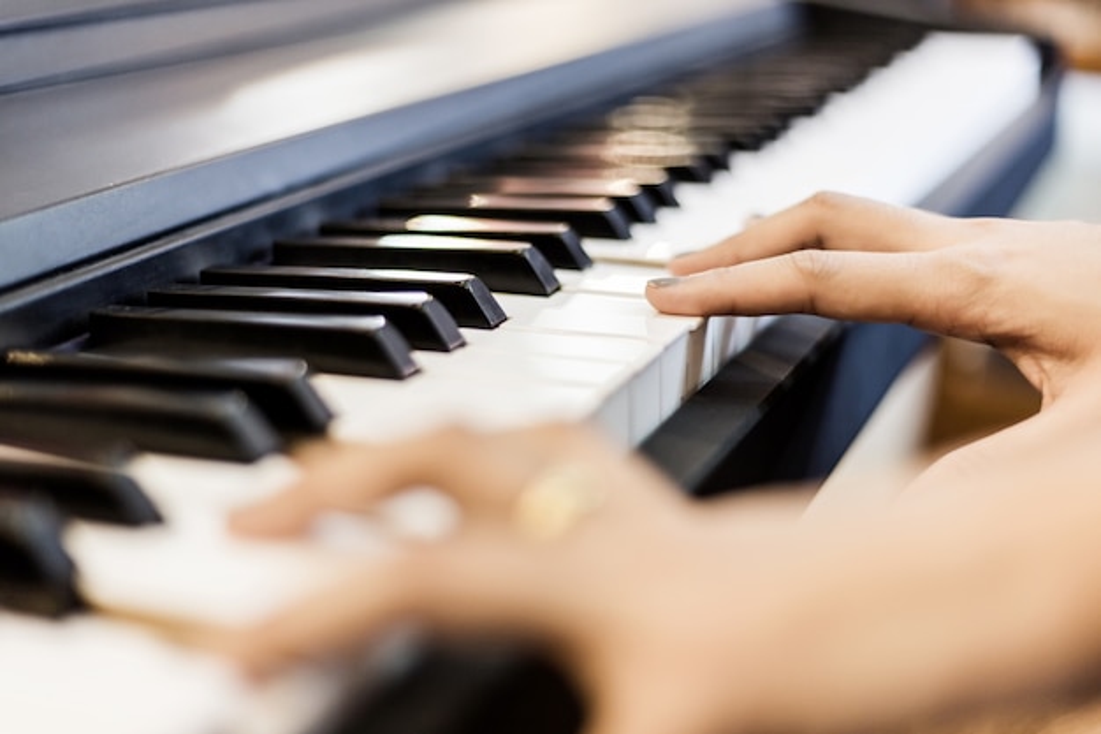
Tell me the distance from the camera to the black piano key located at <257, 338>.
approx. 50 centimetres
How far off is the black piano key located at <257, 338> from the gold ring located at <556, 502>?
approx. 17 centimetres
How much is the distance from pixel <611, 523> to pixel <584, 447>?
approx. 2 centimetres
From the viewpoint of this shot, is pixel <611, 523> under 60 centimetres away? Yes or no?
yes
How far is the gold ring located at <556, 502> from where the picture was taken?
approx. 36 centimetres
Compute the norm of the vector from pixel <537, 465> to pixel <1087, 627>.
approx. 11 centimetres
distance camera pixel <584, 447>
approx. 37 centimetres
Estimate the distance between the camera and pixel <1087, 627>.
approx. 35 centimetres
